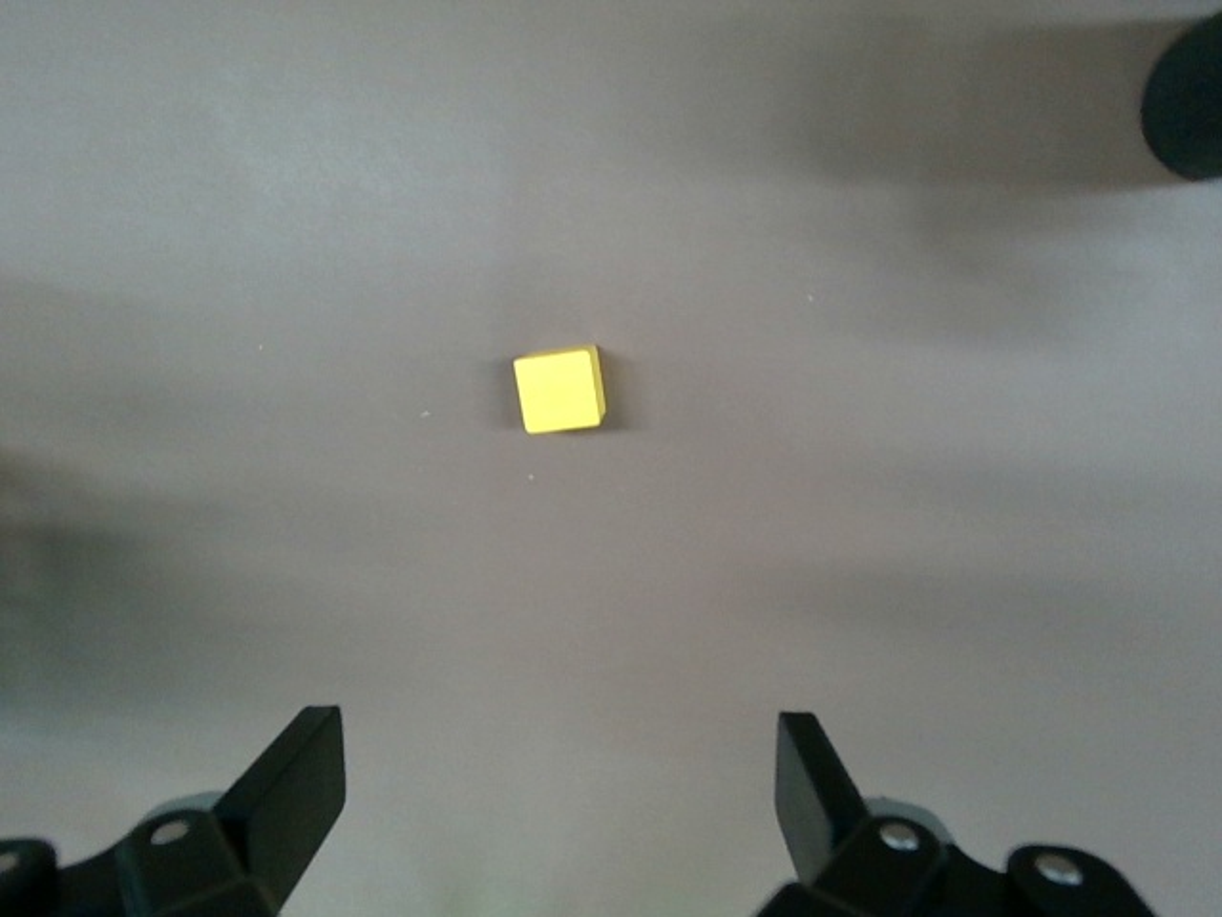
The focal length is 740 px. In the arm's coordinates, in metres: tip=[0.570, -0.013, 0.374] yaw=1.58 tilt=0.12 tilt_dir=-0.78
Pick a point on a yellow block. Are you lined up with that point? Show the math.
Yellow block: pixel (562, 396)
Where the gripper would land: (641, 438)
Offset right in the picture ~ -0.049 m
Offset up in the picture ~ 0.036 m
Picture right, in the arm's axes = (cos(yaw), sin(yaw)) = (cos(1.58), sin(1.58)) = (-0.009, 1.000)
Picture up, in the arm's axes = (-sin(yaw), cos(yaw)) = (-1.000, -0.009)
Move = offset right * picture right + offset up * picture up = -0.049 * (-0.009, 1.000) + 0.036 * (-1.000, -0.009) = (-0.036, -0.049) m
New position = tip + move = (0.570, -0.013) + (-0.036, -0.049) = (0.534, -0.062) m
Length of the move = sqrt((-0.036)**2 + (-0.049)**2) = 0.061 m
Lined up (within 0.02 m)? 0.061 >= 0.02, so no
